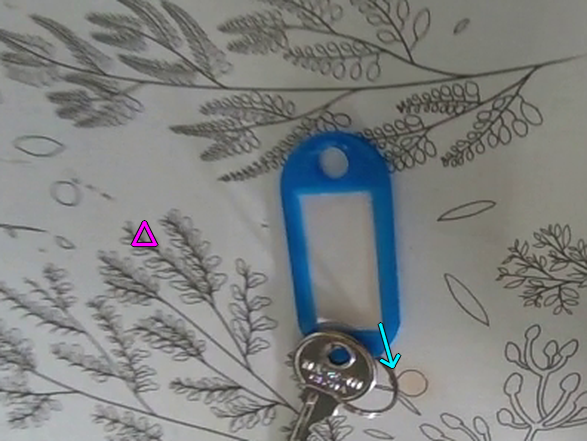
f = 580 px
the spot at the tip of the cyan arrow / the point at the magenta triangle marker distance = 6.1 cm.
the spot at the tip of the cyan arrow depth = 12.3 cm.
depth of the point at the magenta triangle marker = 12.8 cm.
